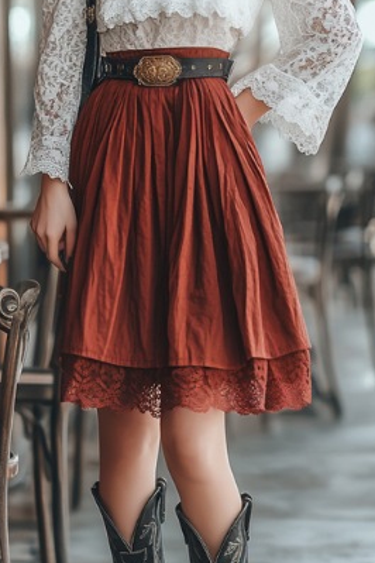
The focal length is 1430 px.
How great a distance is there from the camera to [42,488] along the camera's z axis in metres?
3.61

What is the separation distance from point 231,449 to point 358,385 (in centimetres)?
161

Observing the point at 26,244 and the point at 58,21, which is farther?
the point at 26,244

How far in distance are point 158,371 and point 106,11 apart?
0.67m

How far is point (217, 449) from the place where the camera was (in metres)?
2.68

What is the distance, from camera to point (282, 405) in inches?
105

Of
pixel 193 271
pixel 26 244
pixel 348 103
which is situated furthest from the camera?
pixel 348 103

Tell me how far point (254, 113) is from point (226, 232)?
0.26 meters

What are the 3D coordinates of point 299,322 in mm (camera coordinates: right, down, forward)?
(207, 75, 2654)

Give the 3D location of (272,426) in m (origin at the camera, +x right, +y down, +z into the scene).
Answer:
(0.35, 0.60, 5.96)

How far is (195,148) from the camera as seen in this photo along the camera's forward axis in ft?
8.48

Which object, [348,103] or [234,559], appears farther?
[348,103]

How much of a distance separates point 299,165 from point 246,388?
11.7 metres

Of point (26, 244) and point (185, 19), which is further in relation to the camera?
point (26, 244)

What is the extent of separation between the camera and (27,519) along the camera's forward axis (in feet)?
14.5

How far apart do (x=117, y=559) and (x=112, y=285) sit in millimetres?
554

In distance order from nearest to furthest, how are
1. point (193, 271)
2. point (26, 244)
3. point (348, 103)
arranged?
point (193, 271)
point (26, 244)
point (348, 103)

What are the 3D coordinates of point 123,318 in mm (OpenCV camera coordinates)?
(-117, 67, 2619)

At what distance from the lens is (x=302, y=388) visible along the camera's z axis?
2.68 metres

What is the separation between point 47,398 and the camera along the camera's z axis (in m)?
3.53

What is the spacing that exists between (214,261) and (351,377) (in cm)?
474

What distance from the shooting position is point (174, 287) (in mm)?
2562

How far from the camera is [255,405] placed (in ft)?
8.52
